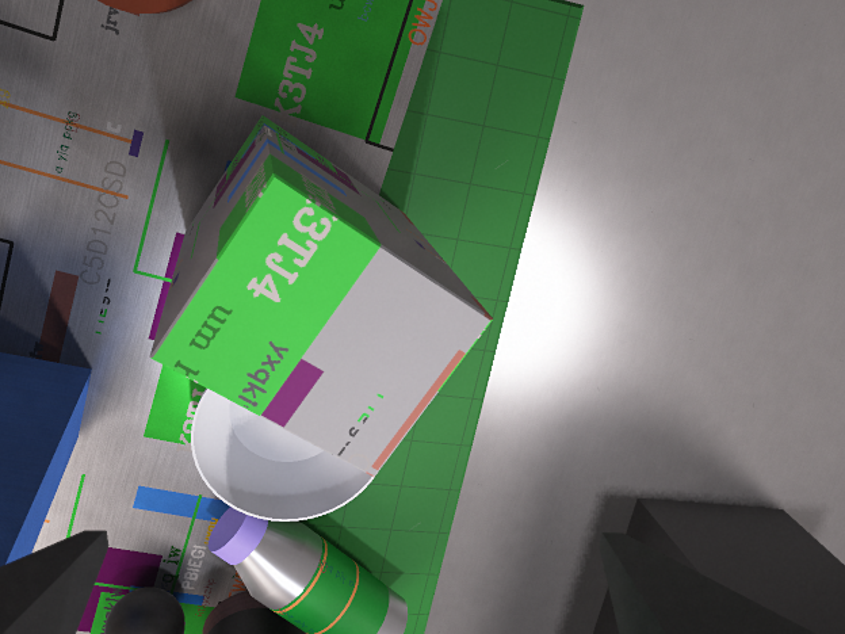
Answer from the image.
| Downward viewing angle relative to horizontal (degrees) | 66 degrees |
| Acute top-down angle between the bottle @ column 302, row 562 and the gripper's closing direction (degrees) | 46 degrees |
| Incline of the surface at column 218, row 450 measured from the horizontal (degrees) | 54 degrees |
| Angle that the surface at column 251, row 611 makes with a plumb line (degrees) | 1 degree |
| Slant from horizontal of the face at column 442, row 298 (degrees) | 1 degree |
